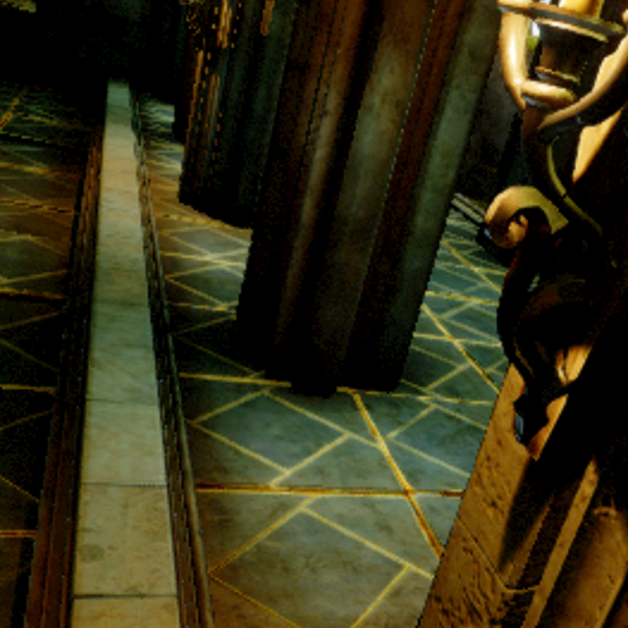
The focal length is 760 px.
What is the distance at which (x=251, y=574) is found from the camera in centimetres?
265

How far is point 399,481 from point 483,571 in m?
2.08

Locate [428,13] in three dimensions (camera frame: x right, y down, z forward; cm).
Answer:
(52, -130, 338)

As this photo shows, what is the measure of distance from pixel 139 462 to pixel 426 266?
1.83m

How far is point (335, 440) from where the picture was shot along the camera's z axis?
362 centimetres

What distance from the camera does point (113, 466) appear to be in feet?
9.31

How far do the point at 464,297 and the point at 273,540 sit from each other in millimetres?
3875

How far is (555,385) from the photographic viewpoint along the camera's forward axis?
3.67ft

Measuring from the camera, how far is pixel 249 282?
14.3 ft

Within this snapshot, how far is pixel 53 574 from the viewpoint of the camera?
2411 mm

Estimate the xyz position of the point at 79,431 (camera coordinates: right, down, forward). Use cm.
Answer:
(-89, 47, 310)

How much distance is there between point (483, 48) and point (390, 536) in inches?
89.8

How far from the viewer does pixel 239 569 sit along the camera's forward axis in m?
2.67

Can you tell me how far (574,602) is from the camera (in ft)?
4.02

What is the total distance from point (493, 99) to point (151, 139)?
8.33 metres

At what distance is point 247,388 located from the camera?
3936 mm

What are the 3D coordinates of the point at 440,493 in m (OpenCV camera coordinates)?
(0.59, 0.82, 3.37)
